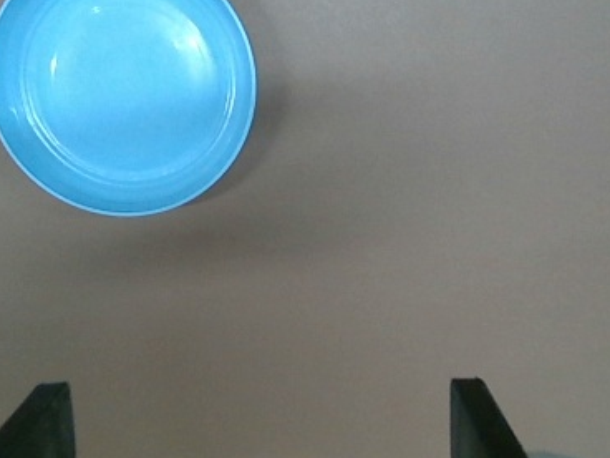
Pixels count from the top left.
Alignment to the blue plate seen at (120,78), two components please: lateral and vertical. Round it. 0.13 m left, 0.08 m up
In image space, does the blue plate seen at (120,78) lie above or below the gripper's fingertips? above
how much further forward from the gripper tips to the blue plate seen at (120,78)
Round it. 0.33 m
